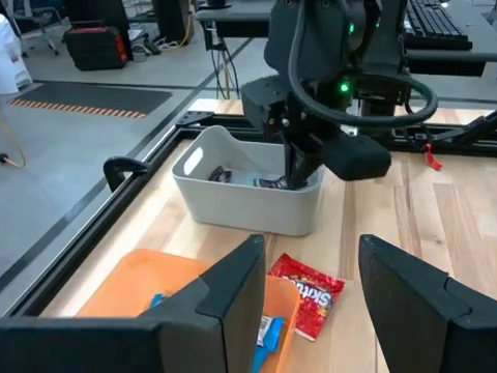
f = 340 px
- If the orange tray at 151,273 were slid sideways to the farther side edge of the photo, which edge would it reach, left or right?
- Right
- Imagine wiping the image blank with a sideways stroke beginning at the left border. Does the orange tray at 151,273 vanish ahead of the centre point?
- Yes
